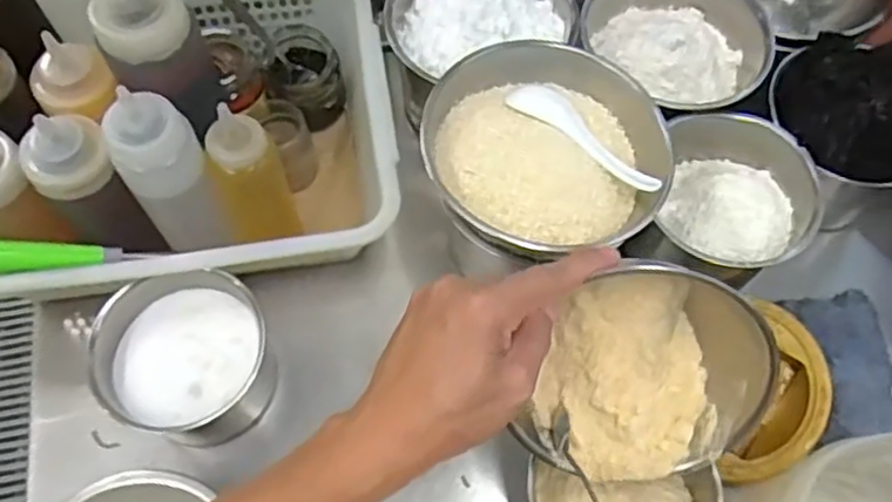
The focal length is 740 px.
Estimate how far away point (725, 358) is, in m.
0.428
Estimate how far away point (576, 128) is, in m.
0.513
